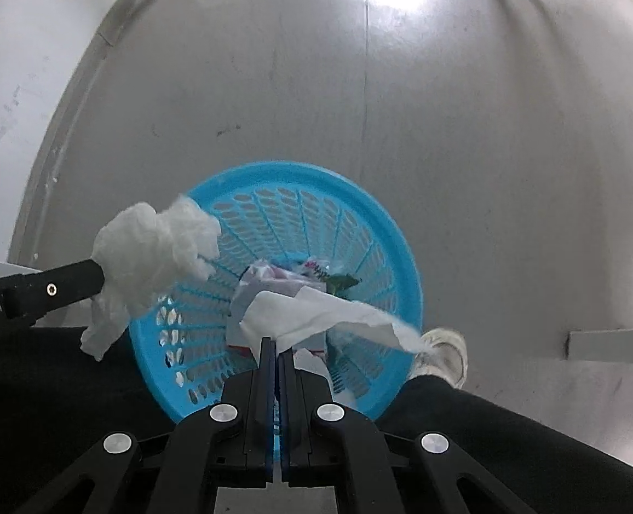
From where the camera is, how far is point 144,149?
0.601 metres

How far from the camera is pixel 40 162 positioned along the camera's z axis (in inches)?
21.97

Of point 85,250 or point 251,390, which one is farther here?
point 85,250

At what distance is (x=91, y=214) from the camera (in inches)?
22.79

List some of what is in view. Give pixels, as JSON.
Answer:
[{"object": "flatter white tissue", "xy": [307, 316]}]

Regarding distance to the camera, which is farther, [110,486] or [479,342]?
[479,342]

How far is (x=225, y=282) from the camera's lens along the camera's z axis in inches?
17.67

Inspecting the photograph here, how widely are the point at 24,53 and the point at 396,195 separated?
84.4cm

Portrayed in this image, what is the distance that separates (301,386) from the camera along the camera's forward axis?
0.334 ft

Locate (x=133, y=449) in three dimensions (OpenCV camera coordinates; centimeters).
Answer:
(-4.1, 4.5, 6.0)

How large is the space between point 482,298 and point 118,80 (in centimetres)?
93.0

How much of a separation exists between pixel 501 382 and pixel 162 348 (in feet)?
1.664

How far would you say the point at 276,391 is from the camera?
101 millimetres

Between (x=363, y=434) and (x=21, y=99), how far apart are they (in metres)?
0.846

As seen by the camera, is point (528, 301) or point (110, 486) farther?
point (528, 301)

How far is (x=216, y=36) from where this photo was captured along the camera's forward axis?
65.9 cm

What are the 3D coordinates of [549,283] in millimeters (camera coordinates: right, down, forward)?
(420, 43, 495)

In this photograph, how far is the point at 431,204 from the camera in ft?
1.769
